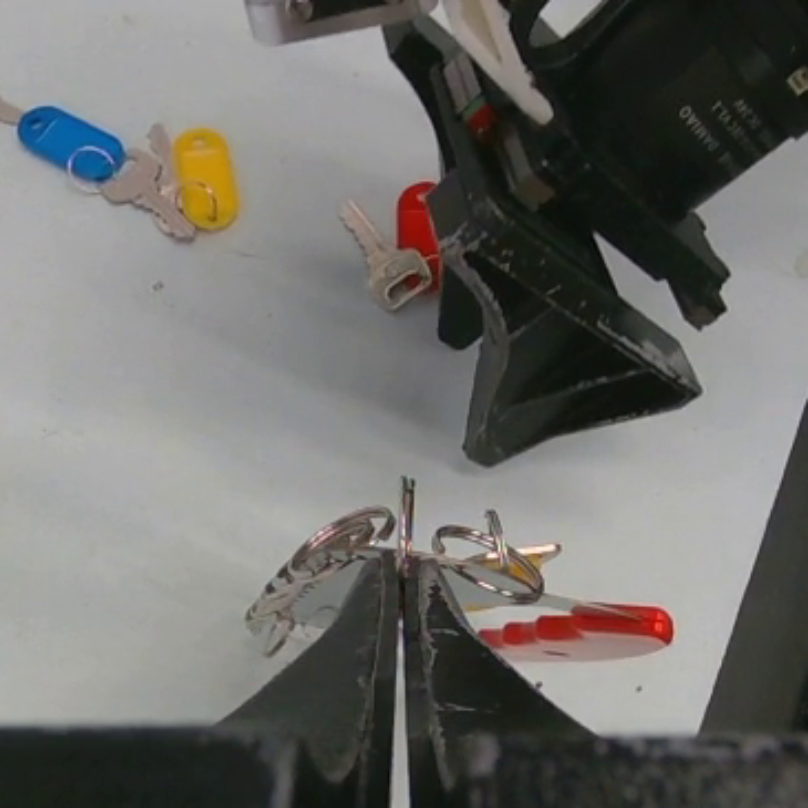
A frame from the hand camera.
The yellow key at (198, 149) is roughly 0.021 m across.
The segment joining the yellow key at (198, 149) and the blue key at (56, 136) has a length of 0.059 m.
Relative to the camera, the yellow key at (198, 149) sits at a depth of 0.347 m.
